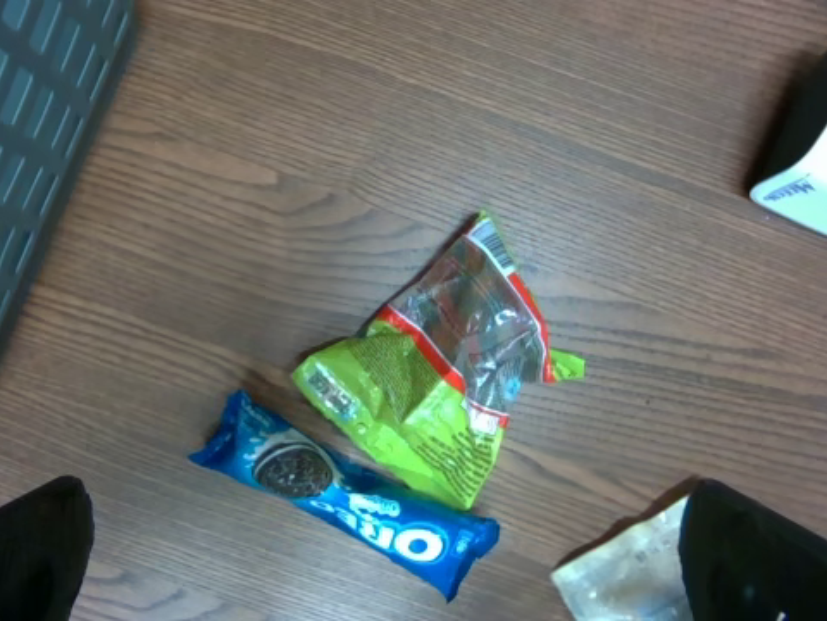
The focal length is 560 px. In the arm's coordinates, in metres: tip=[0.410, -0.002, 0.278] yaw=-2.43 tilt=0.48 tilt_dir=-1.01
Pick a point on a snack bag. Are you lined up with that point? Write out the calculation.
Snack bag: at (416, 382)
Going straight down, the gripper lands at: (343, 375)
Error right in the image ≈ 0.044 m
Error up in the image ≈ -0.002 m
Image right, in the arm's axes = (cos(yaw), sin(yaw)) = (cos(-2.43), sin(-2.43)) = (-0.757, -0.653)
Image up, in the arm's axes = (-sin(yaw), cos(yaw)) = (0.653, -0.757)
Move = error right × image right + error up × image up = 0.044 × (-0.757, -0.653) + (-0.002) × (0.653, -0.757) = (-0.035, -0.027) m
Target = tip + move = (0.410, -0.002) + (-0.035, -0.027) = (0.375, -0.029) m
Length of the move = √((-0.035)² + (-0.027)²) = 0.044 m
Lined up (within 0.02 m)? 0.044 ≥ 0.02, so no
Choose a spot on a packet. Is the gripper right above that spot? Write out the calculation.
Packet: at (431, 537)
Going straight down, the gripper lands at: (343, 375)
Error right in the image ≈ 0.055 m
Error up in the image ≈ -0.097 m
Image right, in the arm's axes = (cos(yaw), sin(yaw)) = (cos(-2.43), sin(-2.43)) = (-0.757, -0.653)
Image up, in the arm's axes = (-sin(yaw), cos(yaw)) = (0.653, -0.757)
Move = error right × image right + error up × image up = 0.055 × (-0.757, -0.653) + (-0.097) × (0.653, -0.757) = (-0.105, 0.038) m
Target = tip + move = (0.410, -0.002) + (-0.105, 0.038) = (0.305, 0.036) m
Length of the move = √((-0.105)² + 0.038²) = 0.112 m
Lined up (within 0.02 m)? 0.112 ≥ 0.02, so no
